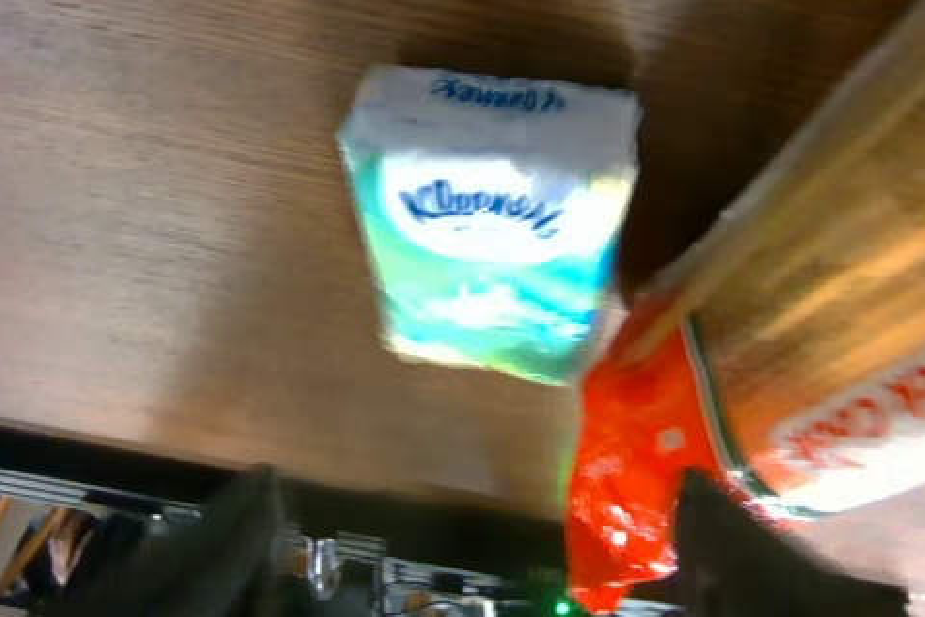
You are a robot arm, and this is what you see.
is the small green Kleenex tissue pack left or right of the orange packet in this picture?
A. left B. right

A. left

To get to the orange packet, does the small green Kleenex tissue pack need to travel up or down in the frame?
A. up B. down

B. down

